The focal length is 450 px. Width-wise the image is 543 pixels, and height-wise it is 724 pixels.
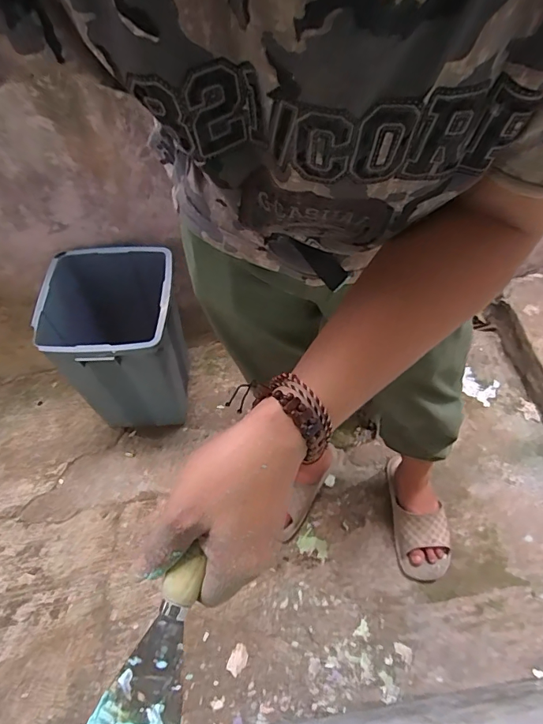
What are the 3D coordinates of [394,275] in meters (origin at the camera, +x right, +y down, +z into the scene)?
(0.076, -0.053, 0.294)

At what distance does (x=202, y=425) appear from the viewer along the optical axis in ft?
3.72

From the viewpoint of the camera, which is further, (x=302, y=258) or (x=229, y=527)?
(x=302, y=258)

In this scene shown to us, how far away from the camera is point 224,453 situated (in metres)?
0.24

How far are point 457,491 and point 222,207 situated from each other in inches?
33.60

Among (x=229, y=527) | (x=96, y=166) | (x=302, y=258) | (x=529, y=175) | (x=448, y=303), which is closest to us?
(x=229, y=527)

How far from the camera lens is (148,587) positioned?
36.79 inches

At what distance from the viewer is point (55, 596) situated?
0.92 m

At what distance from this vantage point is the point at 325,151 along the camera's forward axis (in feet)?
0.74

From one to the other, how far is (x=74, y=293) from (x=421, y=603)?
3.117 ft

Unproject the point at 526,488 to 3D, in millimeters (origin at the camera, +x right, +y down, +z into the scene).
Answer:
(569, 288, 1028)

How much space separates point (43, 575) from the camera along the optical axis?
3.108ft

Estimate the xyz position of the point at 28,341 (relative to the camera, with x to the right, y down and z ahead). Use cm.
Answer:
(-61.6, -4.9, 110.6)

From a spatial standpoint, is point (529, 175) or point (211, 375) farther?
point (211, 375)

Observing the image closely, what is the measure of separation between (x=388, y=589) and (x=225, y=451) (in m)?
0.84

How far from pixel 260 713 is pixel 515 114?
3.197 ft

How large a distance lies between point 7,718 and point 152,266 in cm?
95.8

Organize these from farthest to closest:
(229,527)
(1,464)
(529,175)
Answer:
(1,464) > (529,175) > (229,527)

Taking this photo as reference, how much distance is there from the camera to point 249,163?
0.886 feet

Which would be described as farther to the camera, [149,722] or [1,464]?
[1,464]

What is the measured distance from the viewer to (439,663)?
2.789 ft

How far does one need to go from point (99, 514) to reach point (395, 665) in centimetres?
70.4

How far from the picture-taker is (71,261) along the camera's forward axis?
3.073 ft
